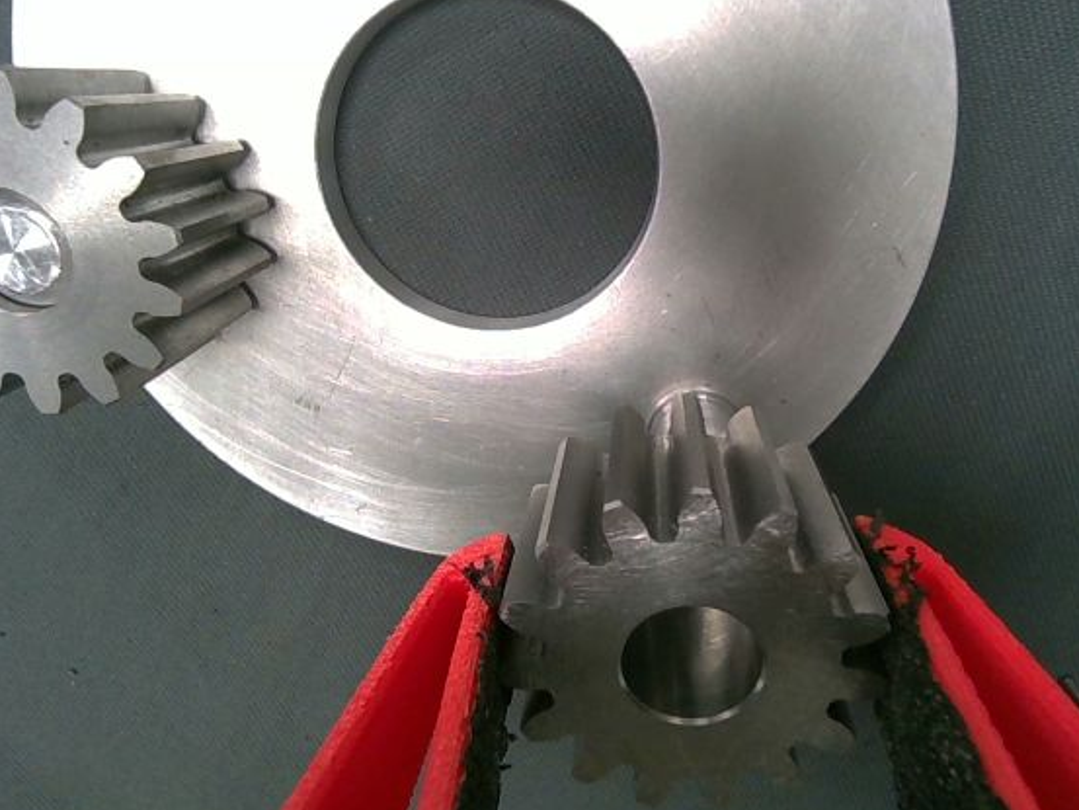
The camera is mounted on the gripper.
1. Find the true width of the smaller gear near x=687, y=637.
about 3.8 centimetres
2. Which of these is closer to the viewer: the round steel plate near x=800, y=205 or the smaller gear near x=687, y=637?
the smaller gear
